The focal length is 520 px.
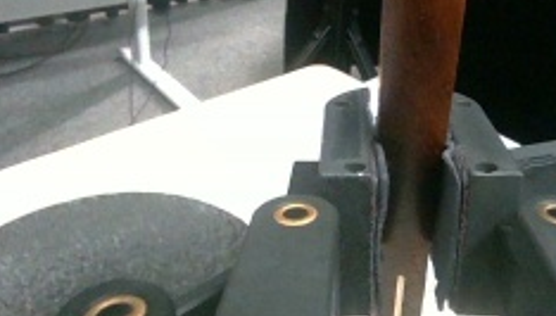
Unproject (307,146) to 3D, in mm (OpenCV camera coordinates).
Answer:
(29, -12, 486)

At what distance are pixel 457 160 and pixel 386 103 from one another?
1.5 centimetres

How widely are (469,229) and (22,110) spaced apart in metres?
1.777

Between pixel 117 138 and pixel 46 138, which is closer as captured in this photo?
pixel 117 138

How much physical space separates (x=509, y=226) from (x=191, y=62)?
78.10 inches

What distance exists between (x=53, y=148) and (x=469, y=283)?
157.5 cm

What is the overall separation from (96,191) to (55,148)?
117.6cm

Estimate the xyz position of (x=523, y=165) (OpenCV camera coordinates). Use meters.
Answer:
(0.083, 0.003, 0.166)

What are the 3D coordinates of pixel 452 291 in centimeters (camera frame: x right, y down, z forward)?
(2.8, 2.2, 8.2)

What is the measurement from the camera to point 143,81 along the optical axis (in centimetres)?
184.4

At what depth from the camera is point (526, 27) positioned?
1.054 meters

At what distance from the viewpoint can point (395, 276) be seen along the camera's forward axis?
97 mm

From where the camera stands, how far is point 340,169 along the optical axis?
0.078m

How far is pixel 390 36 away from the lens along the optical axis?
0.077 metres

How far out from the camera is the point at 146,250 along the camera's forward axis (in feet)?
1.177

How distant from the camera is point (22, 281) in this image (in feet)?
1.097

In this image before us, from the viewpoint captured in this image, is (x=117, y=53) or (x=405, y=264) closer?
(x=405, y=264)

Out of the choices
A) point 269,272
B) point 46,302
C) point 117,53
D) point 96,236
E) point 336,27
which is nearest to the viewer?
point 269,272

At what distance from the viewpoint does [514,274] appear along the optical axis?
0.071 metres

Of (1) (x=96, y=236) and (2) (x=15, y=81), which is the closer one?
(1) (x=96, y=236)

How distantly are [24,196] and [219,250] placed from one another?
0.602 ft

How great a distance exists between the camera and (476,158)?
3.04 inches

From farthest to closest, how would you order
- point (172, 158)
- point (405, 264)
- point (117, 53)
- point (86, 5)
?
point (117, 53) > point (86, 5) > point (172, 158) > point (405, 264)
